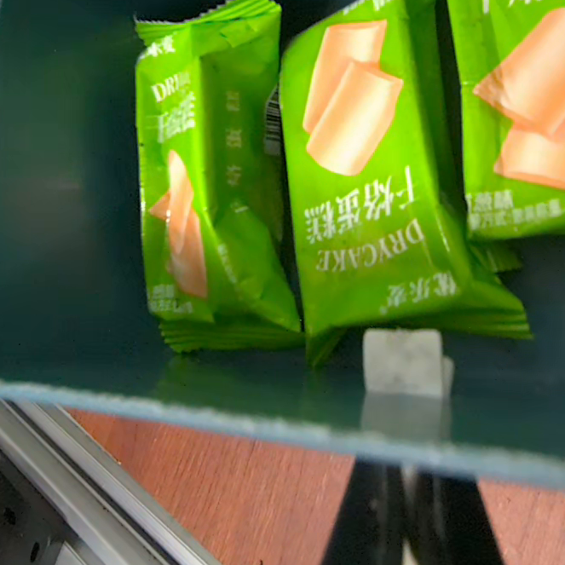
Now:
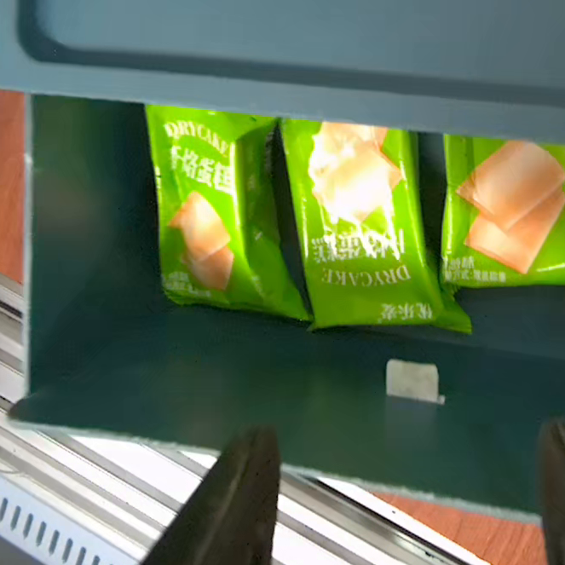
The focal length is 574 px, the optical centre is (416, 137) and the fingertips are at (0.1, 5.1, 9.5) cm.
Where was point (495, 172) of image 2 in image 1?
[529, 62]
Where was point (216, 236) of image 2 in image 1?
[183, 198]
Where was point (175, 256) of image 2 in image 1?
[160, 263]
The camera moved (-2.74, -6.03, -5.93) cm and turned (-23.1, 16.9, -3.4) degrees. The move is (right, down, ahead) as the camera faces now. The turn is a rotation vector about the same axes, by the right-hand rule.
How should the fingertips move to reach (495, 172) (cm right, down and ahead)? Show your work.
Match in image 1: (529, 62)
Lens distortion: small
With the camera's turn undone = (529, 62) rotated by (23.1, -16.9, 3.4) degrees = (372, -197)
Parallax in y = -197 - 172 = -369 px
Pixels from centre = -197 - 137 = -334 px
Depth = (focal length * move down - pixels from centre * move ahead) / parallax = (574 * (-6.03) - (-334) * (-5.93)) / (-369) = (-3461.22 - 1980.62) / (-369) = -5441.84 / (-369) = 14.7 cm
Right of the camera = (x - centre x) * depth / focal length = (495 - 416) * 14.7 / 574 = 2.0 cm
Down from the camera = (y - centre y) * depth / focal length = (172 - 137) * 14.7 / 574 = 0.9 cm
From the fingertips = (right, down, depth) - fingertips = (2.0, 0.9, 14.7) - (0.1, 5.1, 9.5) = (1.9, -4.2, 5.2) cm
Would the fingertips close on that exact spot? no
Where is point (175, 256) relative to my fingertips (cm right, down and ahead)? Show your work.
Match in image 1: (160, 263)
Lens distortion: small
With the camera's turn undone = (160, 263) rotated by (23.1, -16.9, 3.4) degrees = (-84, 4)
Parallax in x = -84 - 175 = -259 px
Pixels from centre = -84 - 416 = -500 px
Depth = (focal length * move right - pixels from centre * move ahead) / parallax = (574 * (-2.74) - (-500) * (-5.93)) / (-259) = (-1572.76 - 2965) / (-259) = -4537.76 / (-259) = 17.5 cm
Right of the camera: about -7.4 cm
Down from the camera: about 3.4 cm
From the fingertips = (right, down, depth) - fingertips = (-7.4, 3.4, 17.5) - (0.1, 5.1, 9.5) = (-7.5, -1.7, 8.0) cm
Would the fingertips close on that exact spot? no
